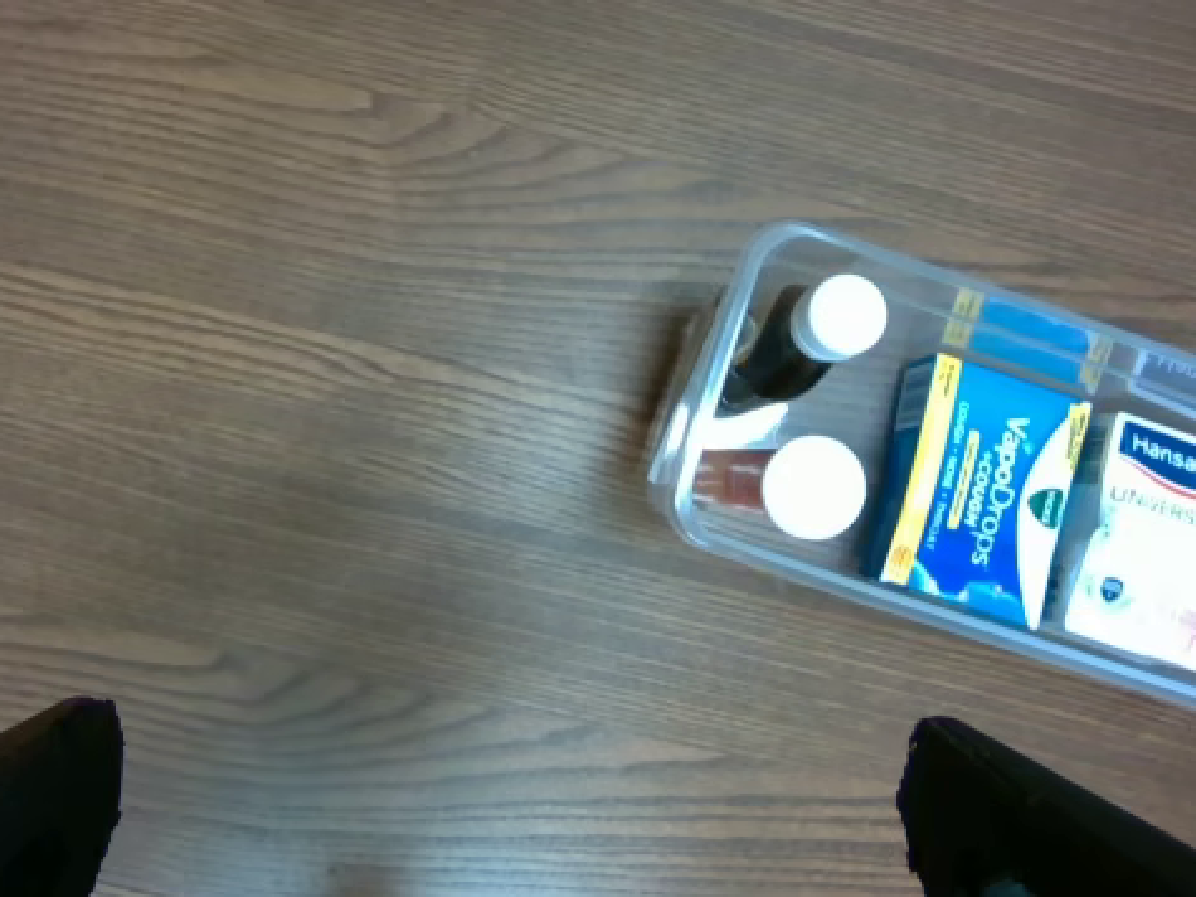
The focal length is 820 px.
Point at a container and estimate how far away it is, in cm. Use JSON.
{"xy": [978, 323], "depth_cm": 36.0}
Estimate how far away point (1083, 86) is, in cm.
42.9
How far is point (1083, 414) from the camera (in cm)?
38.3
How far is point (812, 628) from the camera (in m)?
0.413
